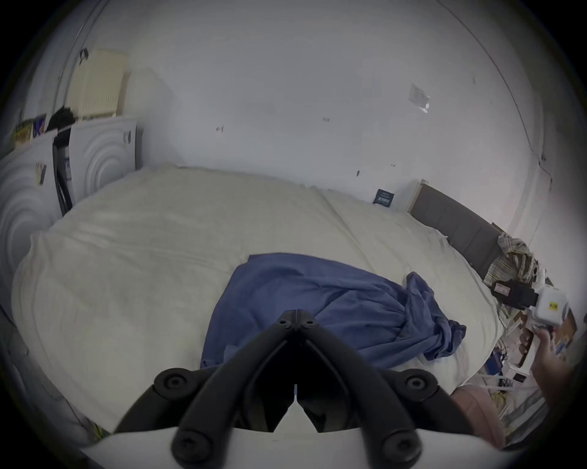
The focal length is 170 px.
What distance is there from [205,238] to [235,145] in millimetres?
835

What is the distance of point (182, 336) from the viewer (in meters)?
0.205

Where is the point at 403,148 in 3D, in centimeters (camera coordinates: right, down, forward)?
(84.8, -66.5, 106.4)

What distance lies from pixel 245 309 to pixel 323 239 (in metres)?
0.350

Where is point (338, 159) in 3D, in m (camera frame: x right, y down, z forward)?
(0.307, -0.514, 1.097)

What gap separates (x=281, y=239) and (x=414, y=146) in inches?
52.73

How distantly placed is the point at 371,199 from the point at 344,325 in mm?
1210

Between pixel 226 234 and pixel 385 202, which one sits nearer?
pixel 226 234

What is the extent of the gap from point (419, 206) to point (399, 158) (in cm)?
42.1

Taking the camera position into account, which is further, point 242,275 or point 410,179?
point 410,179

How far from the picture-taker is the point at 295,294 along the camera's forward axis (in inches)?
12.78

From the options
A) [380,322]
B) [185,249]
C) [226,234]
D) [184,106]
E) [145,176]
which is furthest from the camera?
[184,106]

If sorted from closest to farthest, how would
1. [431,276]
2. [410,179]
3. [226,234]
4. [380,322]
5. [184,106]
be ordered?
[380,322] < [226,234] < [431,276] < [184,106] < [410,179]

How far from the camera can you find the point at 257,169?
3.555 ft

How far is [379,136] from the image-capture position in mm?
1015

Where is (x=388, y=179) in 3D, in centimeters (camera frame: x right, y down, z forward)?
(74.2, -43.3, 120.0)

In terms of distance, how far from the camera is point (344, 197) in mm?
1082

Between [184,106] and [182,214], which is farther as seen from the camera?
[184,106]

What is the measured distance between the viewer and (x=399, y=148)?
1.062m

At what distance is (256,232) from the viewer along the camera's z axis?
1.603ft

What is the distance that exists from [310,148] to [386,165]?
1.982ft

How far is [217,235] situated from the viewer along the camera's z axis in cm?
43.2

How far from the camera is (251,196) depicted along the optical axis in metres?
0.701
